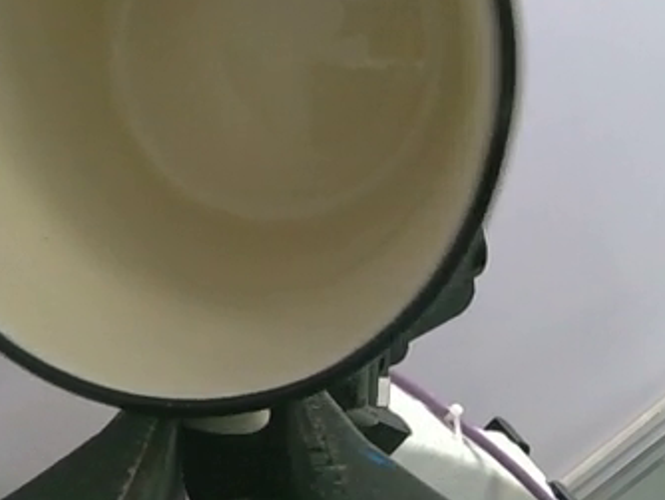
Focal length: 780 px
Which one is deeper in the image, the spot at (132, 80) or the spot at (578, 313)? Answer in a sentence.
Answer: It would be the spot at (578, 313).
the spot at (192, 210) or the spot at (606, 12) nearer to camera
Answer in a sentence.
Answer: That's the spot at (192, 210).
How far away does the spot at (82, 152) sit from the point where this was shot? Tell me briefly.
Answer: About 13.2 centimeters from the camera.
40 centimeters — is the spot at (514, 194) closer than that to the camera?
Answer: No
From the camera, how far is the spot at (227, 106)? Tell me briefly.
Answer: 14.0 centimeters.
